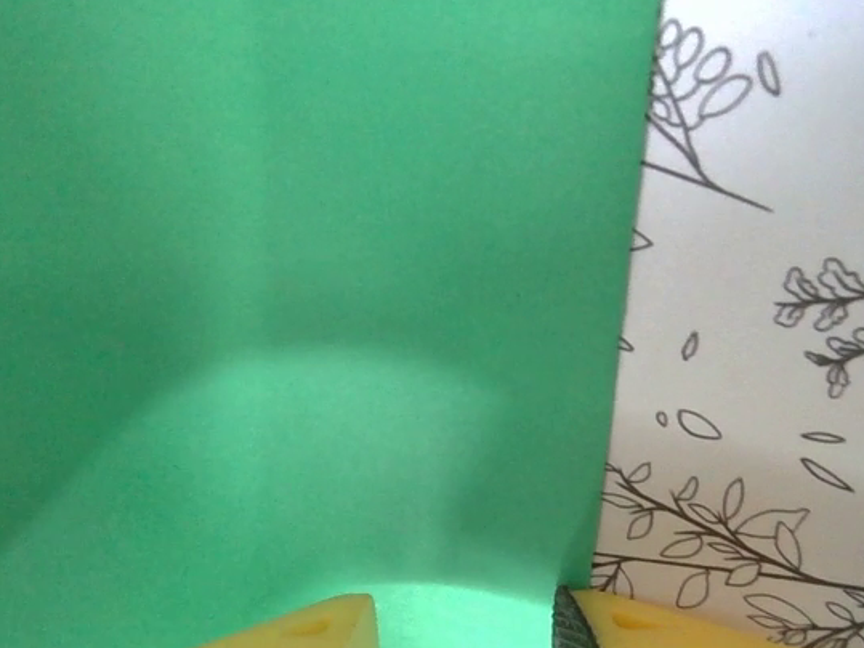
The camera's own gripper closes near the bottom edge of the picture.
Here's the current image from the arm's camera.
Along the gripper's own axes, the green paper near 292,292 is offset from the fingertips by three centimetres to the left, five centimetres up and two centimetres forward.
